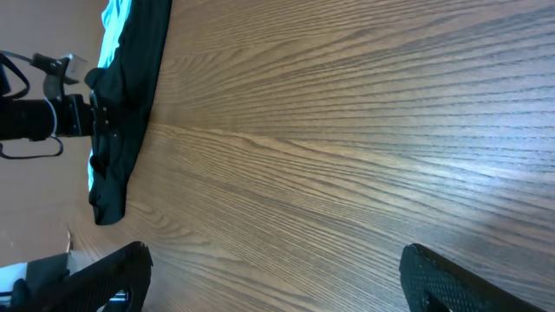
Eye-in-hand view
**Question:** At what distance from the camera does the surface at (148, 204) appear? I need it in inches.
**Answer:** It's roughly 21.4 inches from the lens.

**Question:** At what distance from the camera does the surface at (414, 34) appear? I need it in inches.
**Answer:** It's roughly 9.8 inches from the lens.

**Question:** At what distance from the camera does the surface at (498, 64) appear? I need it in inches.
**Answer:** It's roughly 8.2 inches from the lens.

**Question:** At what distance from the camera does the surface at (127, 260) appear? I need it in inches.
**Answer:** It's roughly 3.2 inches from the lens.

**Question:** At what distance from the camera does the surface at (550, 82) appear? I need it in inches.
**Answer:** It's roughly 7.5 inches from the lens.

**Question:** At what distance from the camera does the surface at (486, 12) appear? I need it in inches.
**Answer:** It's roughly 8.5 inches from the lens.

